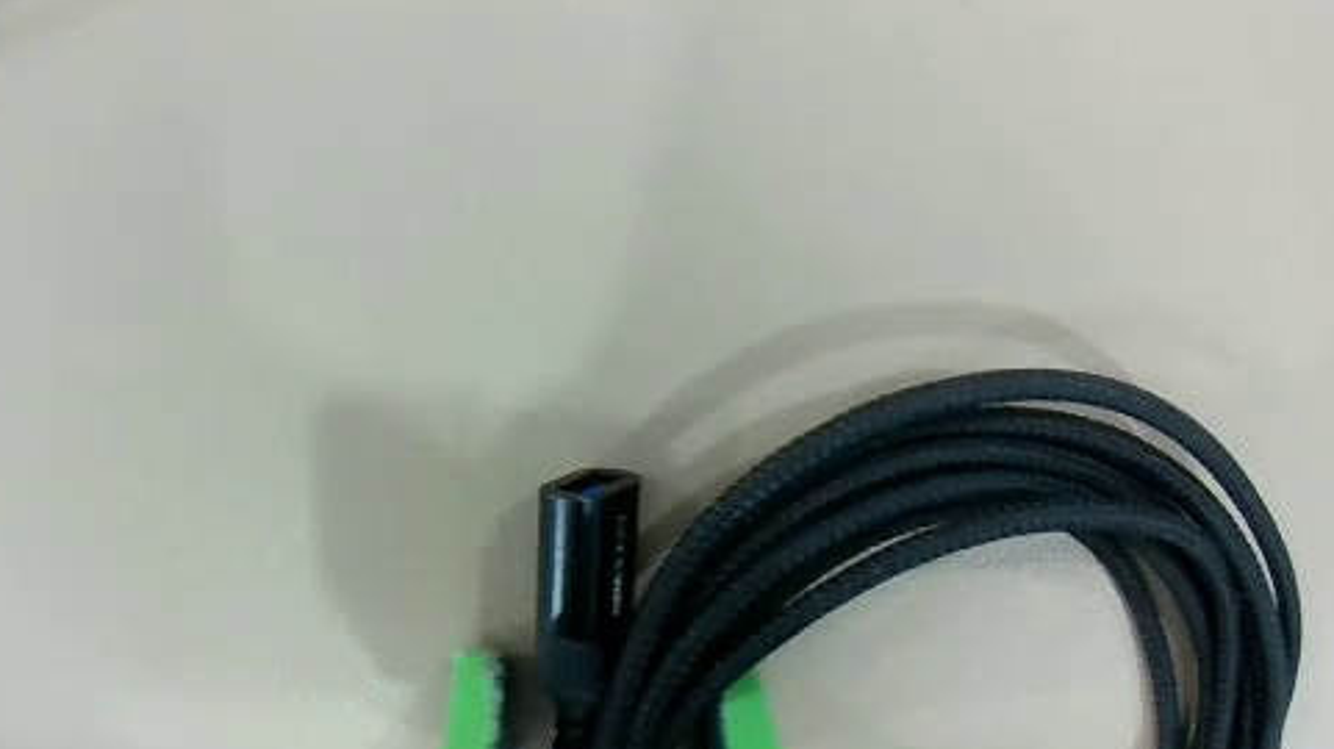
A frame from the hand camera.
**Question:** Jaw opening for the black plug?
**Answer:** 0.013 meters.

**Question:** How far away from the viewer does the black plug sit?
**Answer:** 0.135 meters.

